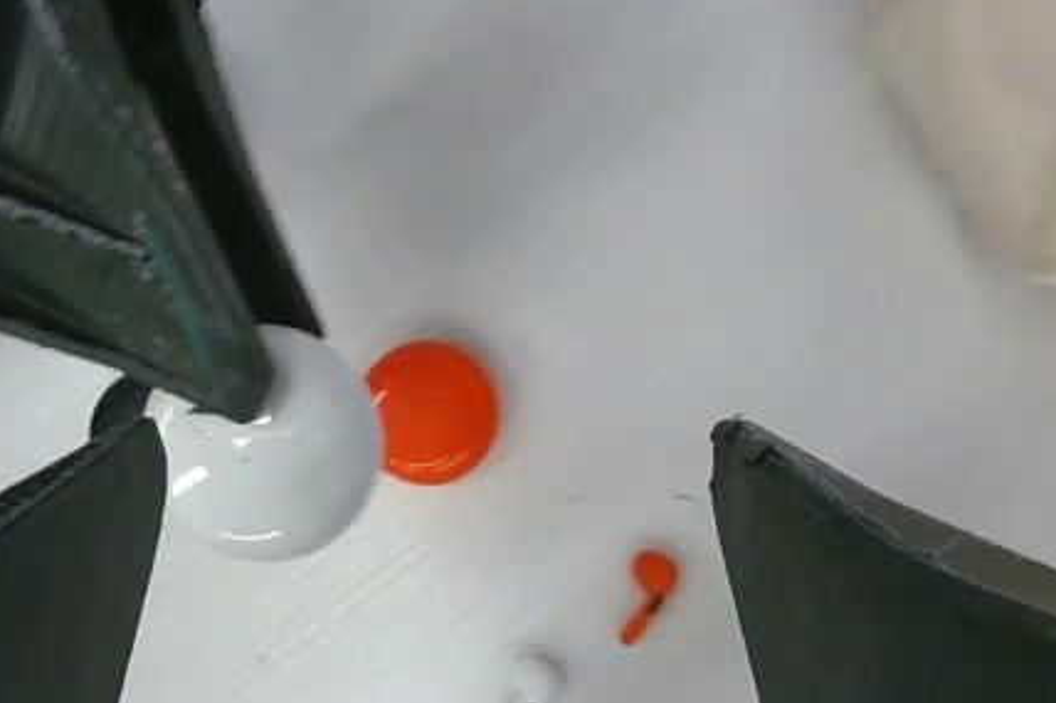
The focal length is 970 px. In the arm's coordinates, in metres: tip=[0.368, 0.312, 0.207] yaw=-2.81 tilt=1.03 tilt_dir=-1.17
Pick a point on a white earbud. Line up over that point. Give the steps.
White earbud: at (539, 684)
Spot straight below the gripper: (501, 454)
Gap right in the image ≈ 0.013 m
Gap up in the image ≈ -0.076 m
Image right, in the arm's axes = (cos(yaw), sin(yaw)) = (cos(-2.81), sin(-2.81)) = (-0.946, -0.326)
Image up, in the arm's axes = (-sin(yaw), cos(yaw)) = (0.326, -0.946)
Move = gap right · image right + gap up · image up = 0.013 · (-0.946, -0.326) + (-0.076) · (0.326, -0.946) = (-0.037, 0.068) m
Goal = tip + move = (0.368, 0.312) + (-0.037, 0.068) = (0.331, 0.380) m
Distance to move = √((-0.037)² + 0.068²) = 0.077 m
Lined up before moving (within 0.02 m)? 0.077 ≥ 0.02, so no
